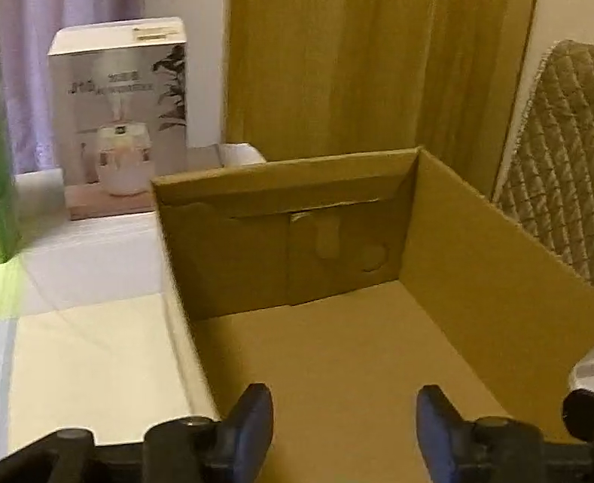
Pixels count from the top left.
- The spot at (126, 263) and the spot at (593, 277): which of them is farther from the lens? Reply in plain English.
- That's the spot at (593, 277).
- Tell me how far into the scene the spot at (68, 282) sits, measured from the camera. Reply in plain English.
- Close to 47.5 centimetres.
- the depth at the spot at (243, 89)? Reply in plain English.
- Estimated at 70.5 centimetres.
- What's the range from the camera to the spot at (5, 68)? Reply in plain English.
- Around 126.3 centimetres.
